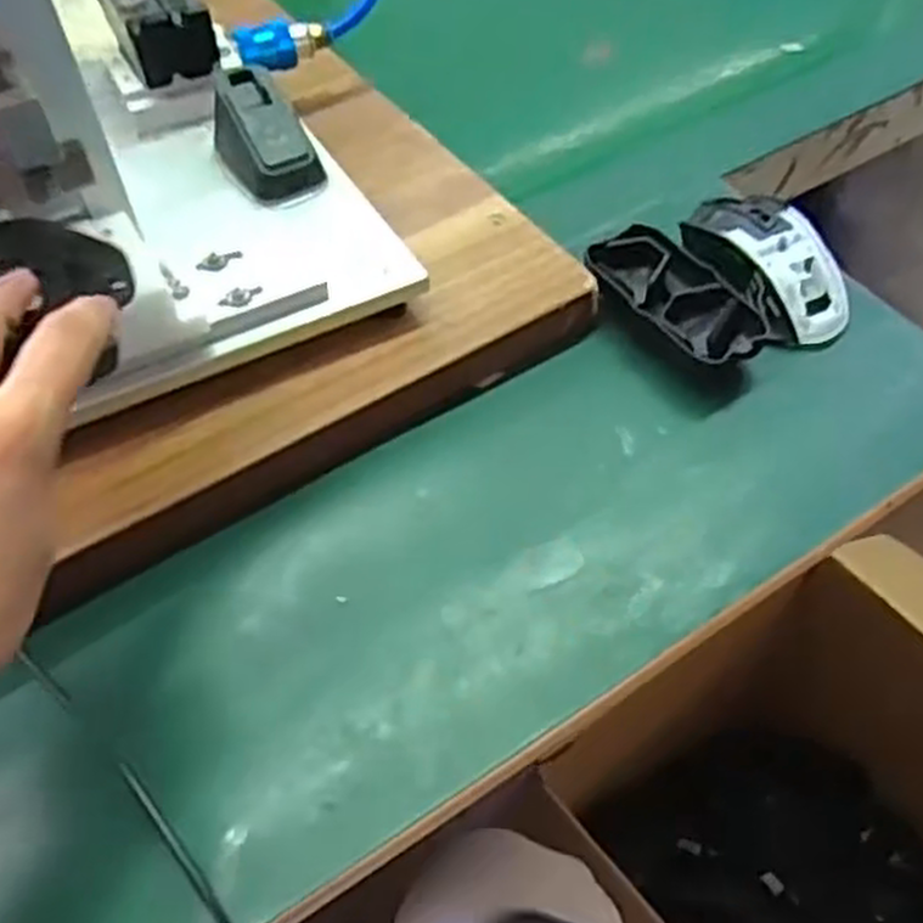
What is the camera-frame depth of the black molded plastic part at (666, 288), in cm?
52.4
